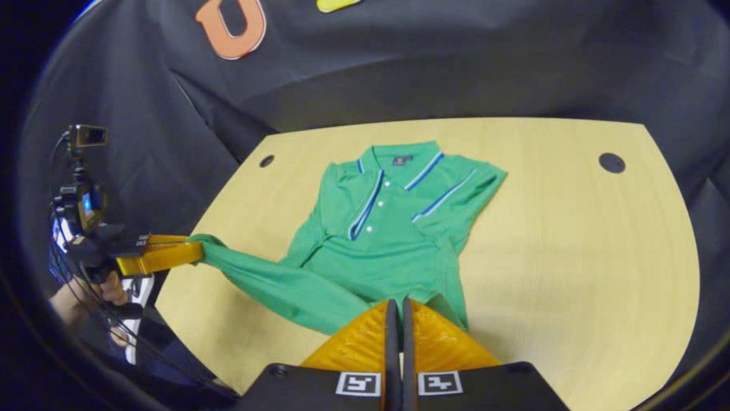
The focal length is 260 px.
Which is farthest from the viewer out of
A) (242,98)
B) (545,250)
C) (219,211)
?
(242,98)

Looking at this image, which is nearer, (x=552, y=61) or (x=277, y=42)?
(x=552, y=61)

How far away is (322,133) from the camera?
71.4 centimetres

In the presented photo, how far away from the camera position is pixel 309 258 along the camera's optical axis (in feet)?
1.348

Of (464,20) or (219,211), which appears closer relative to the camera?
(464,20)

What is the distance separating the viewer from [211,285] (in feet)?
1.511

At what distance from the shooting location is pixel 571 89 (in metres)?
0.331

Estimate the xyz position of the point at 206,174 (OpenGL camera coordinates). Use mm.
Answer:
(-692, 137, -950)

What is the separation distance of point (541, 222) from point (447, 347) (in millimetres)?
302

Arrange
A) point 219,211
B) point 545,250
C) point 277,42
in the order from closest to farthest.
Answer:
point 545,250 < point 277,42 < point 219,211

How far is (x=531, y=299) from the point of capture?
24.1cm

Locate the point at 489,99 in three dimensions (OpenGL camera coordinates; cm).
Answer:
(25.4, 25.1, -44.8)

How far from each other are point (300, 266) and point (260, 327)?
144 millimetres

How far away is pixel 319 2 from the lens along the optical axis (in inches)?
14.37

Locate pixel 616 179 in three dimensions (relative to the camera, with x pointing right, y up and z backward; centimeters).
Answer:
(40.8, 4.0, -26.8)

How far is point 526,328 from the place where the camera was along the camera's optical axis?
221mm

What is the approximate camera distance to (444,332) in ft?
0.332

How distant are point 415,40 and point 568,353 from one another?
0.610 m

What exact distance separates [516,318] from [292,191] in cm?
51.0

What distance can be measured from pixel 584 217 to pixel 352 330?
1.173ft

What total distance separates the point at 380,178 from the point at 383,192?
3.8cm

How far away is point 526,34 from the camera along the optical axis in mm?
280
